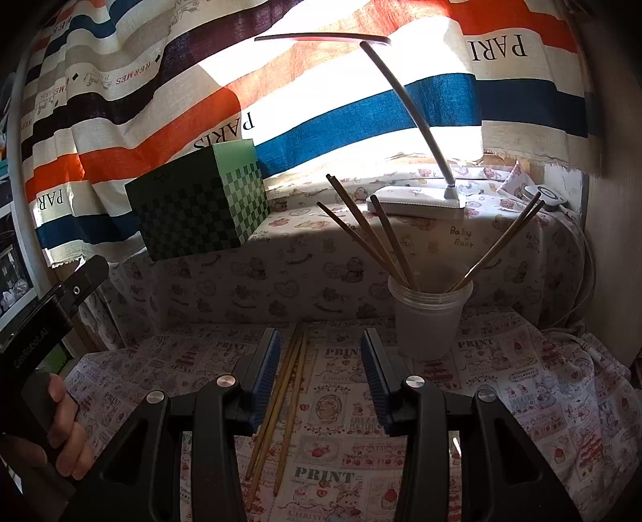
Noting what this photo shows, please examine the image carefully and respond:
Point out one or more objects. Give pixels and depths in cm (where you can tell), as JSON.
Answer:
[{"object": "white desk lamp", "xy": [417, 203], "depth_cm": 27.3}, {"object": "table", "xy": [501, 361], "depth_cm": 22.9}, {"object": "clear plastic cup", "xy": [427, 317]}, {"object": "green checkered box", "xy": [200, 209], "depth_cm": 27.4}]

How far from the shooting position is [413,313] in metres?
0.24

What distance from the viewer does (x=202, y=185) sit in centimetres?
25.7

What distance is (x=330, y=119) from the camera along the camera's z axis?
1.068 feet

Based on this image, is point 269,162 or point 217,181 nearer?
point 217,181

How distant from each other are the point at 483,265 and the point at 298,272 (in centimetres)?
22.9

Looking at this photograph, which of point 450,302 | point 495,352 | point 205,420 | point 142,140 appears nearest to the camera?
point 205,420

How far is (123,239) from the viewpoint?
378 millimetres

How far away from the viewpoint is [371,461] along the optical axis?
17.1 cm

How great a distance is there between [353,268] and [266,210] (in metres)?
0.18

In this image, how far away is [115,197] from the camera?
0.32 meters

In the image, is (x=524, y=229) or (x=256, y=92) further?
(x=256, y=92)

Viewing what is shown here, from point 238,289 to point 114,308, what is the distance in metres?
0.36

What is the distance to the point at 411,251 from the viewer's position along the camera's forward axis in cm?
29.7

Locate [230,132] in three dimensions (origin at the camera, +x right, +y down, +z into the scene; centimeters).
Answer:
(-16.0, -24.5, 36.6)

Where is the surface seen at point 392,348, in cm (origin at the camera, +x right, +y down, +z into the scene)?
(9.2, 10.1, 29.9)

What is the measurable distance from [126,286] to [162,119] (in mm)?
339

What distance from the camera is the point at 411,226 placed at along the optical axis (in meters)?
0.28
